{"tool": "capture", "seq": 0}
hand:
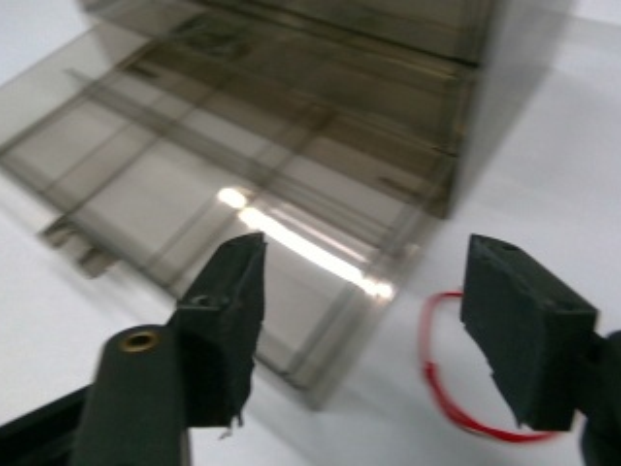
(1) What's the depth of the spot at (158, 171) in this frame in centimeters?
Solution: 21.3
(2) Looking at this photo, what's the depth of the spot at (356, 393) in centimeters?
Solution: 14.1
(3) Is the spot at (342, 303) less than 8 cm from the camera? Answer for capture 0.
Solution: nope
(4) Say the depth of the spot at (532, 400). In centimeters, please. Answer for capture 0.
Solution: 7.0
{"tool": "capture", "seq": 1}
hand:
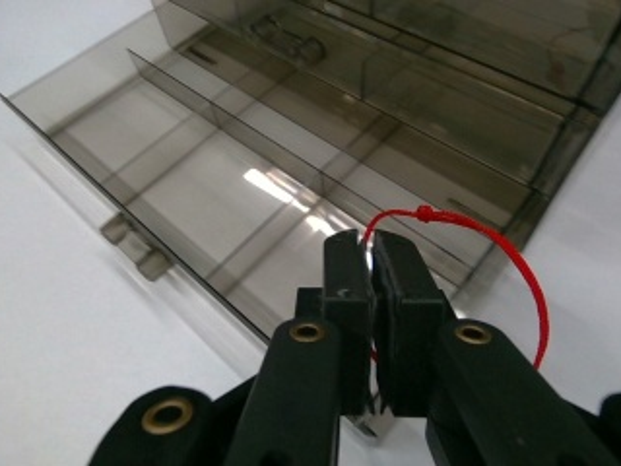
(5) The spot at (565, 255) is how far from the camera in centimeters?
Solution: 16.4
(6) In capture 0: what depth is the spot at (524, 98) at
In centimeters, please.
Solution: 19.8
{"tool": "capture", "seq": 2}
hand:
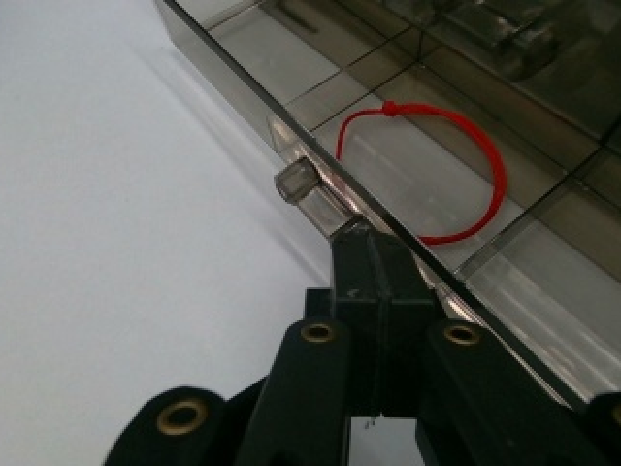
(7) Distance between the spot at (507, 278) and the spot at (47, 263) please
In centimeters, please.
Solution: 14.3
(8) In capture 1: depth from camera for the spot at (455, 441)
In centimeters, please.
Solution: 6.7
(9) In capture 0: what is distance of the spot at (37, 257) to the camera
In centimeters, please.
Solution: 19.1
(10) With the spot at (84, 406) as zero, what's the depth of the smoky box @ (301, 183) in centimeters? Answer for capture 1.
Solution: 4.5
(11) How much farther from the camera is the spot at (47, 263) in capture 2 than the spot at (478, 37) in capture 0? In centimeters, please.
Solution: 2.3
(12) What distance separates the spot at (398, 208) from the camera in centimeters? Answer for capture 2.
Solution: 13.3
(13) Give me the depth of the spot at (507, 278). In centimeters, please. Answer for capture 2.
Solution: 11.9
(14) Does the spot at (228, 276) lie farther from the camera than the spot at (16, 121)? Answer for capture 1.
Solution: nope
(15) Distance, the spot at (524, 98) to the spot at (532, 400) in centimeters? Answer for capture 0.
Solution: 17.1
